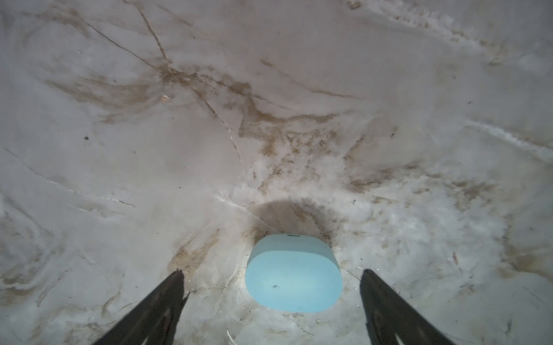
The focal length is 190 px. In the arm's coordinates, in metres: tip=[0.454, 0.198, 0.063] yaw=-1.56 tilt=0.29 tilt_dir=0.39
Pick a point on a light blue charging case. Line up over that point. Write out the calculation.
Light blue charging case: at (292, 270)
Spot straight below the gripper: (277, 254)
Offset right in the picture ≈ 0.009 m
Offset up in the picture ≈ -0.009 m
Picture right, in the arm's axes = (cos(yaw), sin(yaw)) = (cos(-1.56), sin(-1.56)) = (0.011, -1.000)
Picture up, in the arm's axes = (-sin(yaw), cos(yaw)) = (1.000, 0.011)
Move = offset right × picture right + offset up × picture up = 0.009 × (0.011, -1.000) + (-0.009) × (1.000, 0.011) = (-0.009, -0.009) m
Target = tip + move = (0.454, 0.198) + (-0.009, -0.009) = (0.445, 0.189) m
Distance to move = √((-0.009)² + (-0.009)²) = 0.013 m
Lined up to begin with (within 0.02 m)? 0.013 < 0.02, so yes
